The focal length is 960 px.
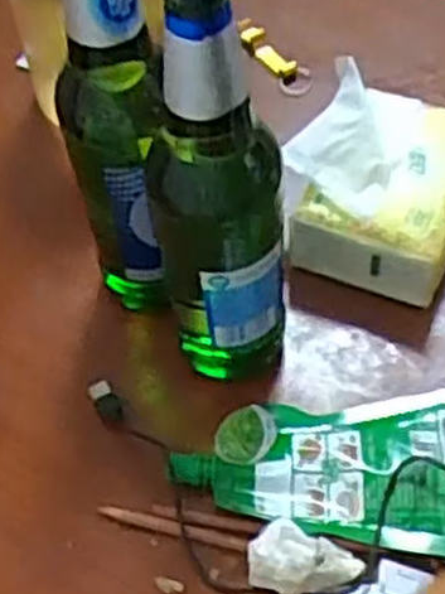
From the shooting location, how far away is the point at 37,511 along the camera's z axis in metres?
0.546

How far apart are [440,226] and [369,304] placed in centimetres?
7.3

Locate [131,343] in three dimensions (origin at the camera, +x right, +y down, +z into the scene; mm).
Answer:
(-58, 30, 611)

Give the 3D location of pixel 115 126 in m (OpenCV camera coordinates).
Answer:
(-0.053, -0.083, 0.484)

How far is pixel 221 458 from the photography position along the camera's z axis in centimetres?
55.3

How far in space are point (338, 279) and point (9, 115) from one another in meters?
0.278

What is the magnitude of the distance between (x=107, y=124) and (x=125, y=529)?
0.221 metres

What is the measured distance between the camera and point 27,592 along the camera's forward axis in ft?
1.705

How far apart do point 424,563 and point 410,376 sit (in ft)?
0.411

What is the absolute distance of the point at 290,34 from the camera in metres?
0.756

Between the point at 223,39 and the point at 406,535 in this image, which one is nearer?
the point at 223,39

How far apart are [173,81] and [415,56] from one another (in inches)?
14.40

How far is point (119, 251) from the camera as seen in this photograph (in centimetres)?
58.2

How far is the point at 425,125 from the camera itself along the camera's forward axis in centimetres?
61.9

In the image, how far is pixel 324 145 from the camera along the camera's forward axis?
2.017 ft

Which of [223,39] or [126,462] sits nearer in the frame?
[223,39]

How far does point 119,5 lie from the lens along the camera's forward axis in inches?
18.15

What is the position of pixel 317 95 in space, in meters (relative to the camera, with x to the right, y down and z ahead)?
(0.070, -0.147, 0.733)

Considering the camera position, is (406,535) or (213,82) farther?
(406,535)

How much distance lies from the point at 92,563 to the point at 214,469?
0.086 m

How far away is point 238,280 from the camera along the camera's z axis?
509 mm
